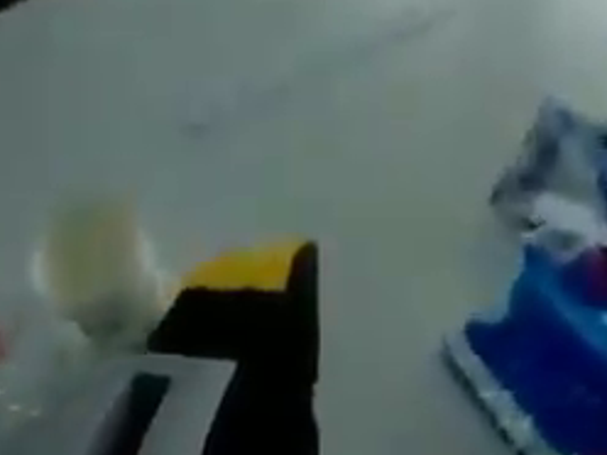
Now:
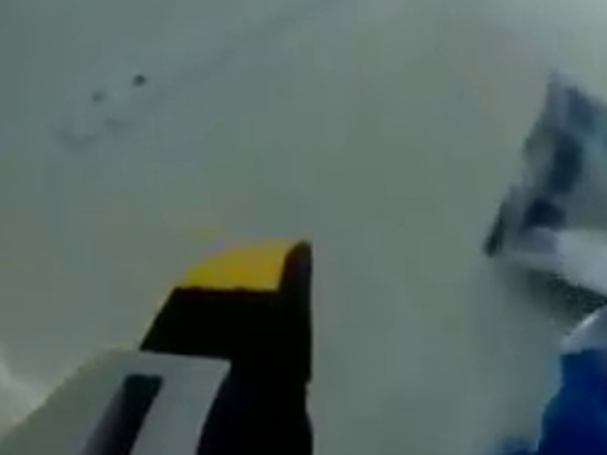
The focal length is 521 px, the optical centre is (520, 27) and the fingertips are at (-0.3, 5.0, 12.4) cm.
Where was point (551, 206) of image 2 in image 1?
[536, 178]
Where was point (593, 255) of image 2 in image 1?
[560, 209]
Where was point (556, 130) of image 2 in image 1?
[543, 134]
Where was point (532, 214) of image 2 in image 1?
[522, 182]
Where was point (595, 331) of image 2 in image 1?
[547, 238]
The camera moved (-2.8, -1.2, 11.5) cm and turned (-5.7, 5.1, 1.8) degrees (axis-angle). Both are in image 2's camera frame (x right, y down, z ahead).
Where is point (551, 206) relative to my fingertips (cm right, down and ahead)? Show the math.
Same point in image 1: (536, 178)
Lens distortion: small
Without the rotation = (536, 178) rotated by (5.7, -5.1, -1.8) degrees = (494, 123)
Disparity in y = 123 − 206 = -83 px
Pixels from centre = 123 − 27 = 96 px
Depth = (focal length × move down − pixels from centre × move ahead) / disparity = (521 × (-1.2) − 96 × 11.5) / (-83) = (-625.2 − 1104) / (-83) = -1729.2 / (-83) = 20.8 cm
Right of the camera ≈ 1.3 cm
Down from the camera ≈ 7.4 cm
Offset = (right, down, depth) − fingertips = (1.3, 7.4, 20.8) − (-0.3, 5.0, 12.4) = (1.6, 2.4, 8.4) cm
Between the fingers? no
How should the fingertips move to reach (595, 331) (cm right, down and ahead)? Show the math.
Same point in image 1: (547, 238)
Lens distortion: too large to triangulate
Depth ≈ 14.5 cm
Right of the camera ≈ 2.4 cm
Down from the camera ≈ 9.7 cm
Offset = (right, down, depth) − fingertips = (2.4, 9.7, 14.5) − (-0.3, 5.0, 12.4) = (2.7, 4.7, 2.1) cm
Between the fingers? no
